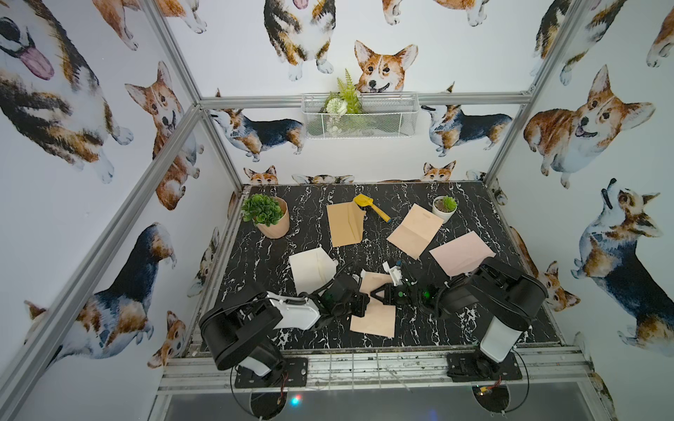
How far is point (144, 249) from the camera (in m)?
0.688
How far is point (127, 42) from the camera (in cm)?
66.3
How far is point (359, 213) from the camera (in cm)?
110.7
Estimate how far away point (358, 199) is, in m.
1.168
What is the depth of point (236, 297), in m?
0.484
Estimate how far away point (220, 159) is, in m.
1.106
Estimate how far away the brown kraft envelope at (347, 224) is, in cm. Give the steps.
Real span ≈ 14.8 cm
Endpoints: (329, 226), (365, 221)
Apparent span = √((365 − 329)² + (226 − 221)²) = 36 px
Focal length ≈ 260 px
Depth = focal length × real span / apparent span = 260 × 14.8 / 36 = 106.9 cm
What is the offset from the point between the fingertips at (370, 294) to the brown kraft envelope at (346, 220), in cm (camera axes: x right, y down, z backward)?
-8.8, -24.5, -20.5
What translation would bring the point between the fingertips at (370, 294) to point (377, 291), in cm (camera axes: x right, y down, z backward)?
2.2, -1.9, 2.3
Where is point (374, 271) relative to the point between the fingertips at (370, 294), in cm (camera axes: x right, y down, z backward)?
1.9, -6.5, -5.9
